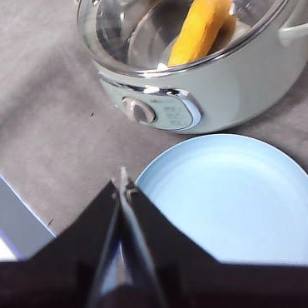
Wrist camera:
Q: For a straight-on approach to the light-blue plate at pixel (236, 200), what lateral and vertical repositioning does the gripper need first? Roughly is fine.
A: right: 12cm, down: 15cm
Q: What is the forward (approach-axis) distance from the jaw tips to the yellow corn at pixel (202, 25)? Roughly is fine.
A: 31cm
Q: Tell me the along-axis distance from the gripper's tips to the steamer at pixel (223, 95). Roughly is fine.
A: 23cm
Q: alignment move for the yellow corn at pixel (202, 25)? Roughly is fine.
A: right: 9cm, up: 2cm
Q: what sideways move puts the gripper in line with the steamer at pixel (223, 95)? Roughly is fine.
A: right: 10cm
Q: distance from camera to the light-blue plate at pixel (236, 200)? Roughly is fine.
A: 39cm
